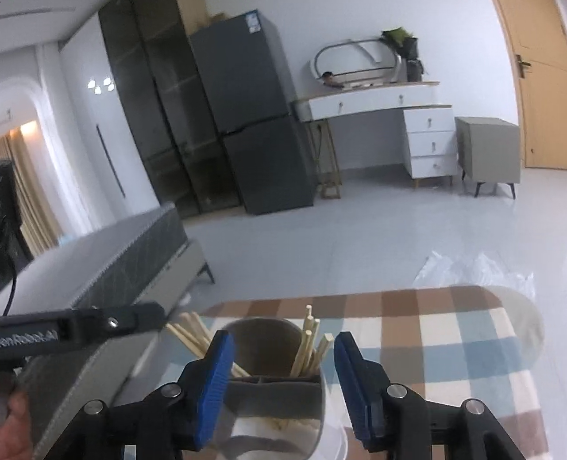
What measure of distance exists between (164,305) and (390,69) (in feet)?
6.777

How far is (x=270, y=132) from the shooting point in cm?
164.0

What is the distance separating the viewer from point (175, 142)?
1.902 metres

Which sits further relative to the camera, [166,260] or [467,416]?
[166,260]

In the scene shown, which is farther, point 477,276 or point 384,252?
point 384,252

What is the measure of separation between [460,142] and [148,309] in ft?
6.254

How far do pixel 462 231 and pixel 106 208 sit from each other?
9.502 feet

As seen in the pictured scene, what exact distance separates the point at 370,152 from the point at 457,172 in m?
0.744

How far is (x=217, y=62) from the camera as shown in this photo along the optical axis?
1459 mm

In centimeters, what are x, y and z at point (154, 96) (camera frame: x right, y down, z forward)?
(-97.0, -105.9, 174.4)

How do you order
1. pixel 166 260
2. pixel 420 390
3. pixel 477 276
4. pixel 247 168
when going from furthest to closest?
pixel 247 168 → pixel 166 260 → pixel 477 276 → pixel 420 390

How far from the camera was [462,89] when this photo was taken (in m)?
1.576

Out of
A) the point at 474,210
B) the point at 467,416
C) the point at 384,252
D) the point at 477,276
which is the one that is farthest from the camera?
the point at 474,210

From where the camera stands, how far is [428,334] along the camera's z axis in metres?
0.339

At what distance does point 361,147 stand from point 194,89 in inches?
52.82

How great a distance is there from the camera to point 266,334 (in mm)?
214

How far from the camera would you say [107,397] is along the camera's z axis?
1.929 feet

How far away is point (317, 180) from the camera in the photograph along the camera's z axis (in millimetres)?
2106

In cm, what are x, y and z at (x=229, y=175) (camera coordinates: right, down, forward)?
(-39.3, -40.6, 196.1)

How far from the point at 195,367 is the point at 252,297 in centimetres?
105.0

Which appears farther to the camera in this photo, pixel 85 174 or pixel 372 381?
pixel 85 174

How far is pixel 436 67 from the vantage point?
156.3 centimetres

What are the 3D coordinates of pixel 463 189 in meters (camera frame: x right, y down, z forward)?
(1.202, -0.315, 1.539)
